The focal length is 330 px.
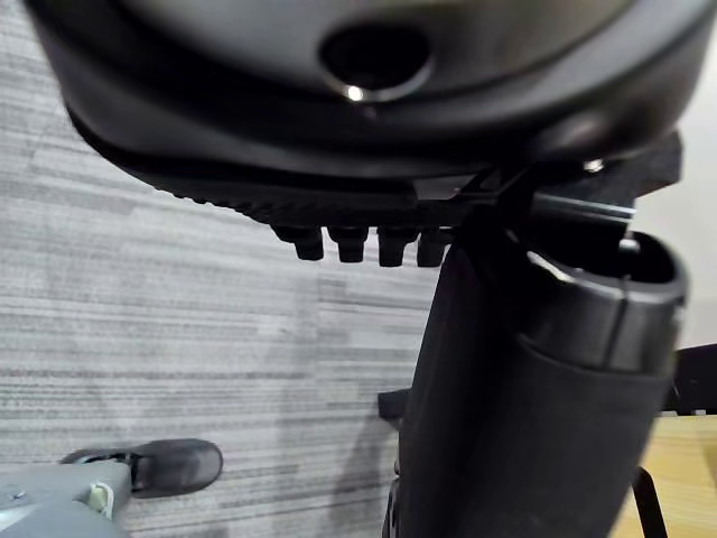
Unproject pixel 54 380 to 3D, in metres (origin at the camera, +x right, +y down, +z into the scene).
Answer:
(-0.474, 0.137, 0.491)

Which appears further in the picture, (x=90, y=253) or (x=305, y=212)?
(x=90, y=253)

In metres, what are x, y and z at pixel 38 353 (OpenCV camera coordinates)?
(-0.500, 0.098, 0.491)

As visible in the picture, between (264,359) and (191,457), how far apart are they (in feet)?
0.587

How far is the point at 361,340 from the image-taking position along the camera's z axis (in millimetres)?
673

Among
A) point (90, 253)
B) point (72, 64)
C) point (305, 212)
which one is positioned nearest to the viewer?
point (72, 64)

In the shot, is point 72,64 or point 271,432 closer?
point 72,64

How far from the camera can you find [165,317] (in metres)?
0.559

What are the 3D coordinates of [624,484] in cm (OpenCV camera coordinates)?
(3.9, 3.0, 5.1)

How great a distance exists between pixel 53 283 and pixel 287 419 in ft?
1.410

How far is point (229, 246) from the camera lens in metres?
0.615

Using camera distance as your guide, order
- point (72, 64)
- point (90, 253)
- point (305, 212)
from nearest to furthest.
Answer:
1. point (72, 64)
2. point (305, 212)
3. point (90, 253)

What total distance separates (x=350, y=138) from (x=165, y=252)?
0.639 meters

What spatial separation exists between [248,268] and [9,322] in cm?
34.8

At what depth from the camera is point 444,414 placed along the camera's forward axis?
6.0 cm

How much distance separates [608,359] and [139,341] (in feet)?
2.121

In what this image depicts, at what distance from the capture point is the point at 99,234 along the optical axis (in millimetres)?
551

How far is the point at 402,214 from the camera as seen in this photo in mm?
70

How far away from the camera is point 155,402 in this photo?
1.729 feet

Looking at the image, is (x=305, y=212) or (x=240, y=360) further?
(x=240, y=360)

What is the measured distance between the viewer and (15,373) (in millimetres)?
475

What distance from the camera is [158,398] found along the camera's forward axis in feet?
1.739

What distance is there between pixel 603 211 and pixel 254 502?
0.654m
